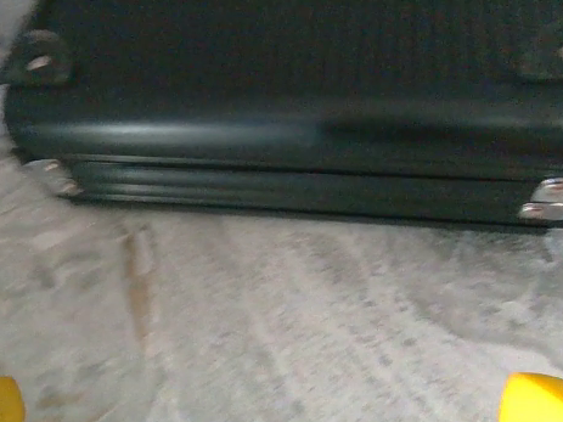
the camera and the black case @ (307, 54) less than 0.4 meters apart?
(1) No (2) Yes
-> 2
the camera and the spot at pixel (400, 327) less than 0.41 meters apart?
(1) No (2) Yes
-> 2
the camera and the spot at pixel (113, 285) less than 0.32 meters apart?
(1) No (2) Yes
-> 2
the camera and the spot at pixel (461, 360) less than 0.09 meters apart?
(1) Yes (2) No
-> 2
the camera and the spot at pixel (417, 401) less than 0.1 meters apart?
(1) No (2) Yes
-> 1
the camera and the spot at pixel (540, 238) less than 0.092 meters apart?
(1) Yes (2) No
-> 2
